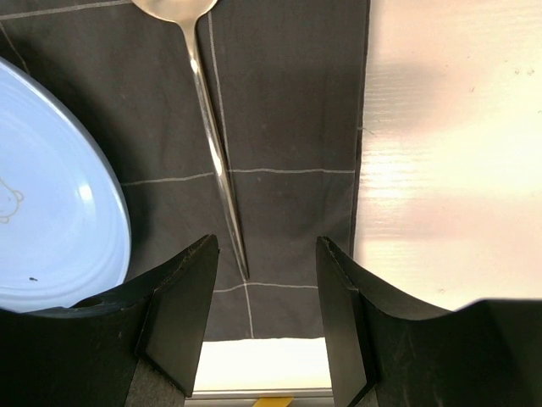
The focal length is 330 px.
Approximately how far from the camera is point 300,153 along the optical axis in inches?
7.28

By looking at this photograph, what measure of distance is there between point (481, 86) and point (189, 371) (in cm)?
19.0

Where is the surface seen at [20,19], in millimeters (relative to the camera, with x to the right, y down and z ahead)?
(-120, -85, 153)

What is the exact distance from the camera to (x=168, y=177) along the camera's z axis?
7.65 inches

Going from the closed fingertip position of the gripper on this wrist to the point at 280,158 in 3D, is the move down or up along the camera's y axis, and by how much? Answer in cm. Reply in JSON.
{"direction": "up", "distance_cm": 4.3}

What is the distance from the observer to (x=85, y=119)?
0.18 m

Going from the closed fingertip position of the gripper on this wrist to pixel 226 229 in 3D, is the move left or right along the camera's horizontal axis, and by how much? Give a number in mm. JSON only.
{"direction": "left", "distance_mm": 27}

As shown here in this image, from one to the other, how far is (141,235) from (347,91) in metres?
0.15

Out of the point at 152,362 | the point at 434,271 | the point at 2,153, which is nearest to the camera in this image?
the point at 152,362

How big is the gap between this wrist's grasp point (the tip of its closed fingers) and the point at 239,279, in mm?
92

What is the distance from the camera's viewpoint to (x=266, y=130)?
179mm

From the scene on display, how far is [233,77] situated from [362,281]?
121 mm

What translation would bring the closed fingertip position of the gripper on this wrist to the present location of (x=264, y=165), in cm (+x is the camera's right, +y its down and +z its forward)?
(-0.2, -3.9, 4.1)

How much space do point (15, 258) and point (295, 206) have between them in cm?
19.5

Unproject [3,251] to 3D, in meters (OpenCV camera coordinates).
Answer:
(-0.185, 0.034, 0.222)

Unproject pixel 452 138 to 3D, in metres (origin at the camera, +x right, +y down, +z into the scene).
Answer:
(0.098, -0.035, 0.187)

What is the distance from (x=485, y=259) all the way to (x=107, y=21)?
0.27 metres

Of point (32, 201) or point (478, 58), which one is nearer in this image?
point (478, 58)

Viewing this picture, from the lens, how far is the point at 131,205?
204 millimetres

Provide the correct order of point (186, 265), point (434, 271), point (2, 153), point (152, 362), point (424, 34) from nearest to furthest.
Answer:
point (152, 362) < point (186, 265) < point (424, 34) < point (2, 153) < point (434, 271)

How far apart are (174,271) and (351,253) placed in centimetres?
14.6

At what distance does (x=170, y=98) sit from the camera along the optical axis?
17.2 centimetres

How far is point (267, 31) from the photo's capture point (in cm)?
15.6

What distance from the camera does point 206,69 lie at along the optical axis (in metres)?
0.17

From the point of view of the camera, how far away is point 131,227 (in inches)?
8.34

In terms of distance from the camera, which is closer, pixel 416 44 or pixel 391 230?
pixel 416 44
